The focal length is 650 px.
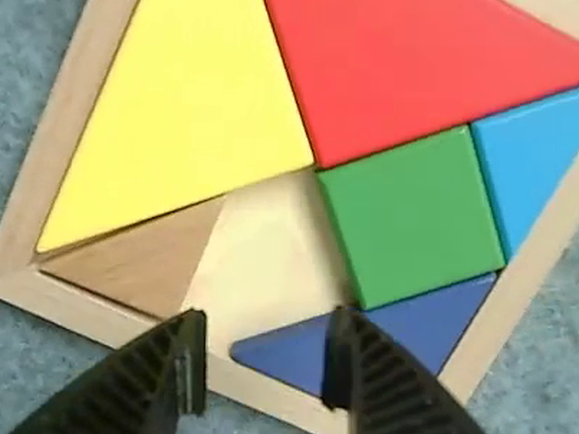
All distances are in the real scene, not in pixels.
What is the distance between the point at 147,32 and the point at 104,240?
0.05 meters

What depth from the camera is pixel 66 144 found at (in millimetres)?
140

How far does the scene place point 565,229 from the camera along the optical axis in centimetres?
15.2

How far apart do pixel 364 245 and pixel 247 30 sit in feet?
0.18

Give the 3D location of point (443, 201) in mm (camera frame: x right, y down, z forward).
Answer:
(34, -3, 146)

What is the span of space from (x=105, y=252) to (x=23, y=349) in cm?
3.7

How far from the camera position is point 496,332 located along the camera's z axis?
0.519 ft

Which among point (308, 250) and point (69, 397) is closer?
point (69, 397)

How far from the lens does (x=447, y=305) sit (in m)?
0.15

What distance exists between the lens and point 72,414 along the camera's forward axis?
0.09 meters

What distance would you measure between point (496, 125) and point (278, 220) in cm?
5.3

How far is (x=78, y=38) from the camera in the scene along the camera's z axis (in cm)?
13.4

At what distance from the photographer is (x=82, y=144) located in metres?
0.14

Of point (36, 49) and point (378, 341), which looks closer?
point (378, 341)

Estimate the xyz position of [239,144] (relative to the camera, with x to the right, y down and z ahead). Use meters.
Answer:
(-0.011, -0.016, 0.141)

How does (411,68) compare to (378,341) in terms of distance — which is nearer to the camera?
(378,341)

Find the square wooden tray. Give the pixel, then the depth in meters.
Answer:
(78, 92), 0.137 meters

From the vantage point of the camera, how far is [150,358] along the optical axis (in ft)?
0.35
